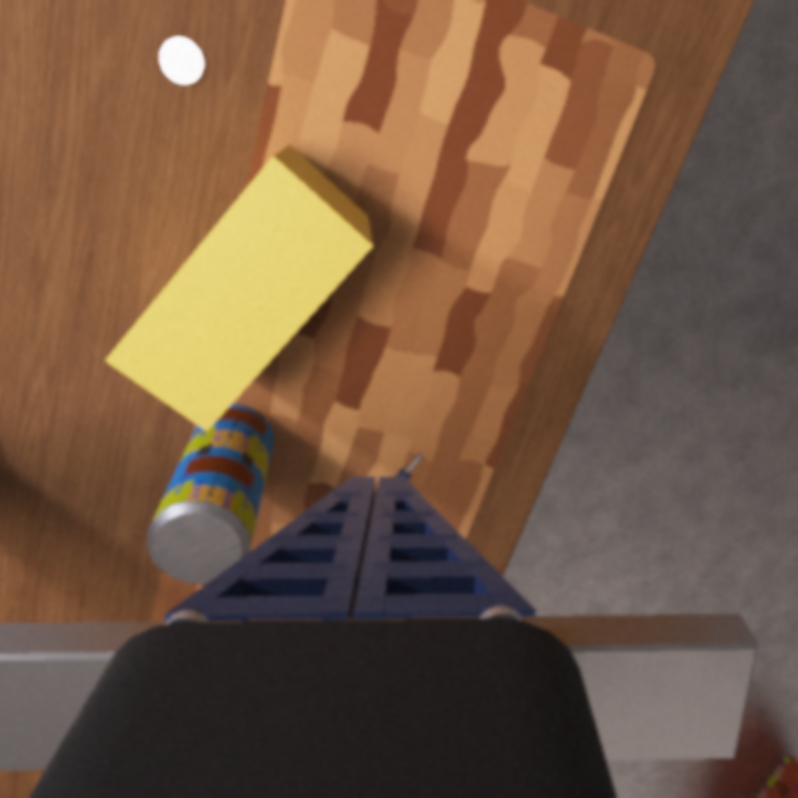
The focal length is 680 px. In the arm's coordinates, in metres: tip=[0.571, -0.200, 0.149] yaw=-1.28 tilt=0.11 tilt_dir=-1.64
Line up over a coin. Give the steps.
Coin: pixel (182, 60)
Going straight down, the gripper lands at: (359, 243)
Offset right in the image ≈ -0.094 m
Offset up in the image ≈ 0.086 m
Image right, in the arm's axes = (cos(yaw), sin(yaw)) = (cos(-1.28), sin(-1.28)) = (0.287, -0.958)
Image up, in the arm's axes = (-sin(yaw), cos(yaw)) = (0.958, 0.287)
Move = offset right × image right + offset up × image up = -0.094 × (0.287, -0.958) + 0.086 × (0.958, 0.287) = (0.055, 0.115) m
Target = tip + move = (0.571, -0.200) + (0.055, 0.115) = (0.626, -0.085) m
Length of the move = √(0.055² + 0.115²) = 0.127 m
Lined up before the move (within 0.02 m)? 0.127 ≥ 0.02, so no
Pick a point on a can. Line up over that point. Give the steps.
Can: pixel (213, 497)
Going straight down, the gripper lands at: (359, 243)
Offset right in the image ≈ -0.083 m
Offset up in the image ≈ -0.127 m
Image right, in the arm's axes = (cos(yaw), sin(yaw)) = (cos(-1.28), sin(-1.28)) = (0.287, -0.958)
Image up, in the arm's axes = (-sin(yaw), cos(yaw)) = (0.958, 0.287)
Move = offset right × image right + offset up × image up = -0.083 × (0.287, -0.958) + (-0.127) × (0.958, 0.287) = (-0.145, 0.043) m
Target = tip + move = (0.571, -0.200) + (-0.145, 0.043) = (0.426, -0.157) m
Length of the move = √((-0.145)² + 0.043²) = 0.151 m
Lined up before the move (within 0.02 m)? 0.151 ≥ 0.02, so no
